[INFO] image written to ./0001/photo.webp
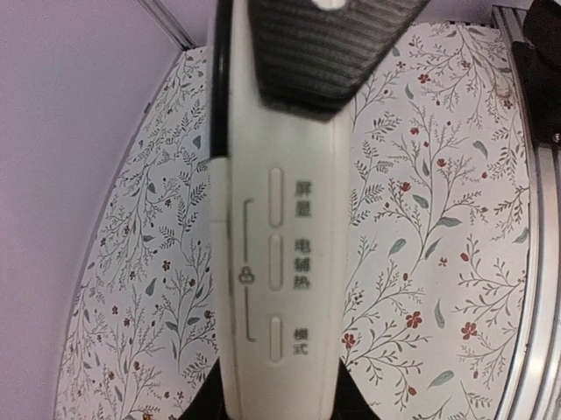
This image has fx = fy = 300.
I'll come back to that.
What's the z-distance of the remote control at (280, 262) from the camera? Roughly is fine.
About 0.05 meters
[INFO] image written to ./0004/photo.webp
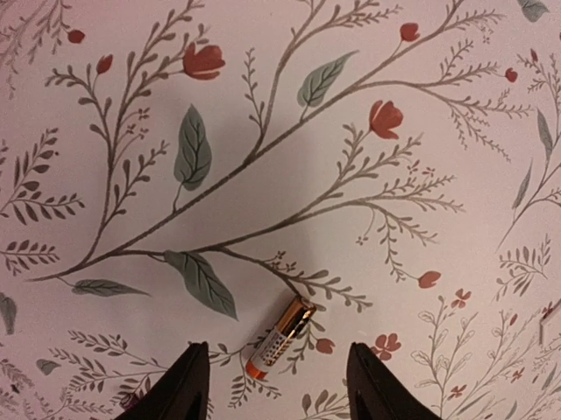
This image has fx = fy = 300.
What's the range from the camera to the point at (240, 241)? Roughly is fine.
About 0.11 meters
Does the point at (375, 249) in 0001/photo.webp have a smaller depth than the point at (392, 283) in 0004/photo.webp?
No
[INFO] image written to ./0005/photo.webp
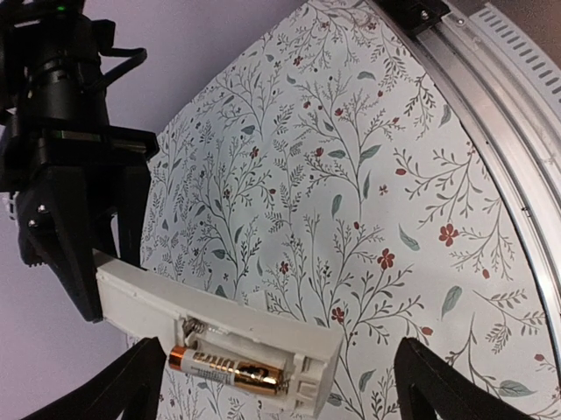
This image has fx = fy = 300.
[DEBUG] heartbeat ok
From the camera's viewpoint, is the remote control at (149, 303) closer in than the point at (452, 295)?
Yes
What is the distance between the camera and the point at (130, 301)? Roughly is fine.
About 0.12 meters
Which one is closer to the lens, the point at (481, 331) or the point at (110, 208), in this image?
The point at (110, 208)
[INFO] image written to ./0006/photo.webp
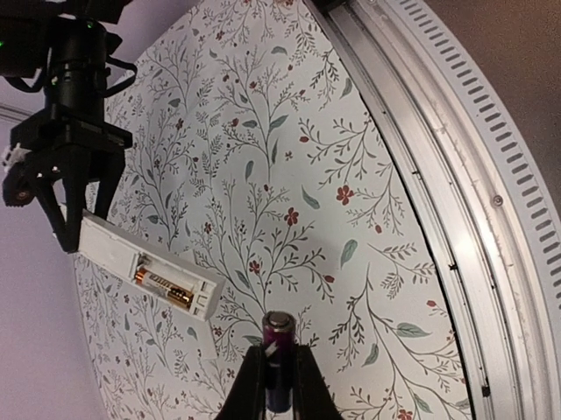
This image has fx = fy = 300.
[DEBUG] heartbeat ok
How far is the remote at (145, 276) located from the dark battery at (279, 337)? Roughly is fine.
About 0.14 meters
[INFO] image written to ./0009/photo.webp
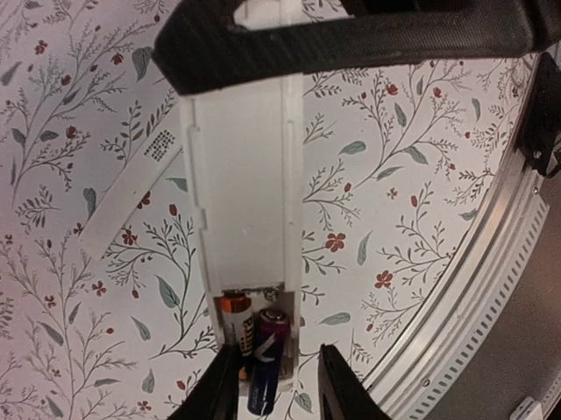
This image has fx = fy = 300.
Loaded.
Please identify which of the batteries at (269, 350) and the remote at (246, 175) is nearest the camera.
The remote
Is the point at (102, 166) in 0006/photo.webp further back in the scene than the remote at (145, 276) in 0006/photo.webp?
Yes
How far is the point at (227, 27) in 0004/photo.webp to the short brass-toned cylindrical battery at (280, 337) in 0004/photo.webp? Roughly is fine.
About 0.12 meters
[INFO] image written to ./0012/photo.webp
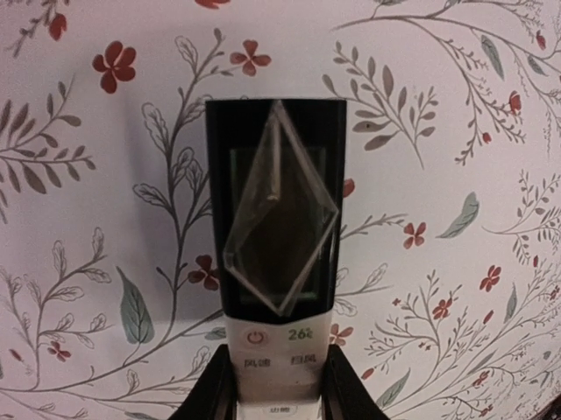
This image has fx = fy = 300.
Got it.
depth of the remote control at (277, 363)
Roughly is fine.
About 0.07 meters
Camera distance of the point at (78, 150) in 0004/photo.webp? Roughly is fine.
About 0.10 meters
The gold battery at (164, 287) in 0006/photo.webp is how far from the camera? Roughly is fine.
About 0.18 meters
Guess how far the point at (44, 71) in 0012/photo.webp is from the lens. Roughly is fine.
About 0.08 meters
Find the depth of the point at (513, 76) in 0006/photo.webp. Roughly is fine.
About 0.21 meters
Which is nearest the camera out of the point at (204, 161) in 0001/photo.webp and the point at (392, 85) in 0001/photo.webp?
The point at (392, 85) in 0001/photo.webp
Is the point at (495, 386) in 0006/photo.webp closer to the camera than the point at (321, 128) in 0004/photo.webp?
No
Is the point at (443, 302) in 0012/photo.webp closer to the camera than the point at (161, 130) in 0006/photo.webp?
Yes
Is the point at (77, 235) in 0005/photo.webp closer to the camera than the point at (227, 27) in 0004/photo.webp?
No
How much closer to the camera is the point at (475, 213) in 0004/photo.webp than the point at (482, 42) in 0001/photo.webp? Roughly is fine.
0.24 meters
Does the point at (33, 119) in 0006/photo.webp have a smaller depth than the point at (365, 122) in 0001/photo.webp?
Yes
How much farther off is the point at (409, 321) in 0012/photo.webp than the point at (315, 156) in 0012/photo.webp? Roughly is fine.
About 0.07 meters
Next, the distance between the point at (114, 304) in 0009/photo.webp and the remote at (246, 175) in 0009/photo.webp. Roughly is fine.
About 0.23 meters
